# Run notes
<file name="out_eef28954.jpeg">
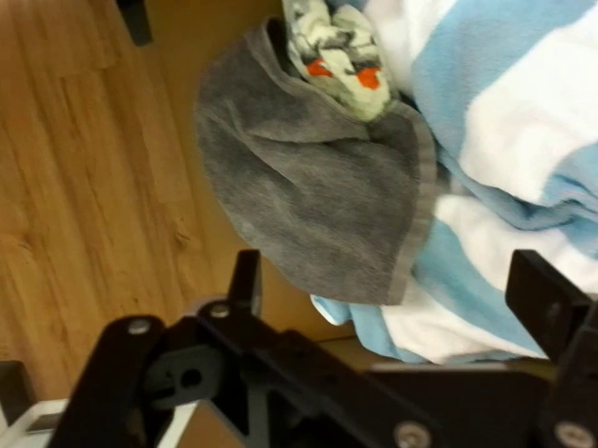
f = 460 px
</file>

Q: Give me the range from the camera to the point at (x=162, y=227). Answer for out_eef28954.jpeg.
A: 46.6 inches.
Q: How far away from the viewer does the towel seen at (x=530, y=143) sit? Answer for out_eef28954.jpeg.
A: 15.1 inches.
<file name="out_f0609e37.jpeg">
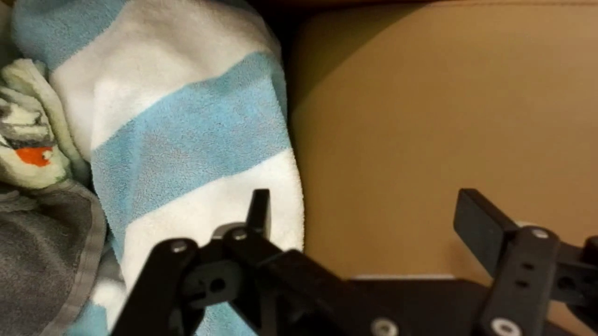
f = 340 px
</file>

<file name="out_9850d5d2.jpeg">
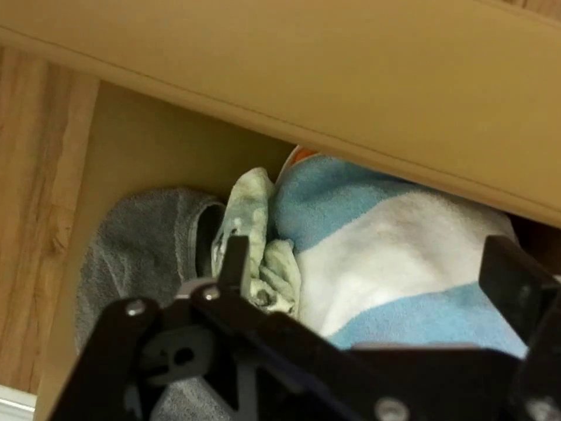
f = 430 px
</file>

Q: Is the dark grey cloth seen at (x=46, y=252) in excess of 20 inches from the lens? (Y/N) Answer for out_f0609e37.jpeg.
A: N.
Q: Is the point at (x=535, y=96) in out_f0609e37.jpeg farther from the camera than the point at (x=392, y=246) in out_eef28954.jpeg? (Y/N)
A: N.
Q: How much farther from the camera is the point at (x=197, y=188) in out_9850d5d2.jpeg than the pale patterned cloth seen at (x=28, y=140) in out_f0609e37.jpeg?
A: 7.6 inches.
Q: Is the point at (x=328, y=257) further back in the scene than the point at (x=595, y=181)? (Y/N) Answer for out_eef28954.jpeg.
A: Y.
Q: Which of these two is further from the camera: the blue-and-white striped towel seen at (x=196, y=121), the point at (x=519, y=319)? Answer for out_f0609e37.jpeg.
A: The blue-and-white striped towel seen at (x=196, y=121).
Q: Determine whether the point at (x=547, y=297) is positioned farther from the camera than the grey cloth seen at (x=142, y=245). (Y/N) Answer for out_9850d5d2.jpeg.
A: N.
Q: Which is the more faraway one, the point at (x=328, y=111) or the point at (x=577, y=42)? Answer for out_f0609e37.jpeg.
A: The point at (x=328, y=111).
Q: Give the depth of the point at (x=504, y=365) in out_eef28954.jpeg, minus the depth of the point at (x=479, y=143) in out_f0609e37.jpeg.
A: 10.8 inches.
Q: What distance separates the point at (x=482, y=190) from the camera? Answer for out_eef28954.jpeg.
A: 17.6 inches.
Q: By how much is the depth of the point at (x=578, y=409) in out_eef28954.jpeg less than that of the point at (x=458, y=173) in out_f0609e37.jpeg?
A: 6.8 inches.
